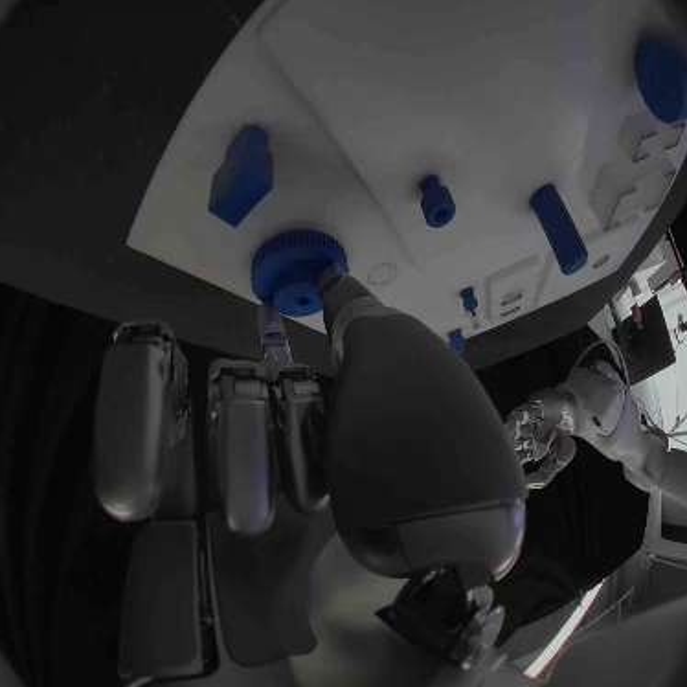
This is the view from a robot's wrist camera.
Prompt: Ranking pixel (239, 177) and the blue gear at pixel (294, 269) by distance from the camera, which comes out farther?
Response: The blue gear at pixel (294, 269) is deeper.

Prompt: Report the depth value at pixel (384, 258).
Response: The depth is 0.160 meters.

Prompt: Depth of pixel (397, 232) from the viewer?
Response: The depth is 0.121 meters.

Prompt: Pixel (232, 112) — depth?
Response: That's 0.066 meters.

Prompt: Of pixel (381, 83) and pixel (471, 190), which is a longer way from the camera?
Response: Pixel (471, 190) is further away.

